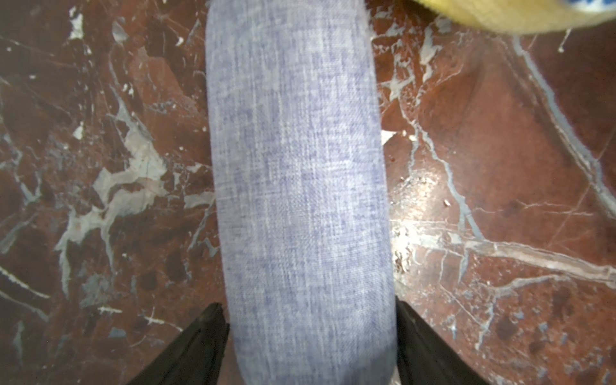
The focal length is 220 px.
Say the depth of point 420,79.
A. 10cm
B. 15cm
A
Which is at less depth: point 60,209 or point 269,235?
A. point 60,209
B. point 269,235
B
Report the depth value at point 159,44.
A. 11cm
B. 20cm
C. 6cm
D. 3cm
A
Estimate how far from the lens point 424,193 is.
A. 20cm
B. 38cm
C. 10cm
C
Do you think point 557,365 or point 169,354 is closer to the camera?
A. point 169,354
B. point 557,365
A
